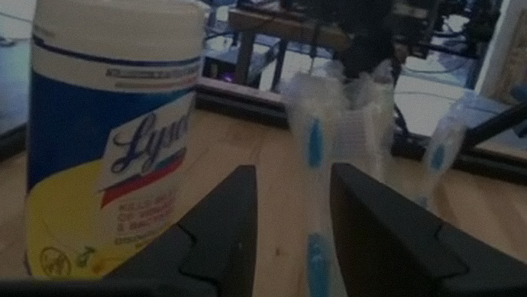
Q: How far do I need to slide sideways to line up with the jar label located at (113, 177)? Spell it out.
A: four inches left
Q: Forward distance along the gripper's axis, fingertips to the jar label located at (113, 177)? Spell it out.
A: six inches
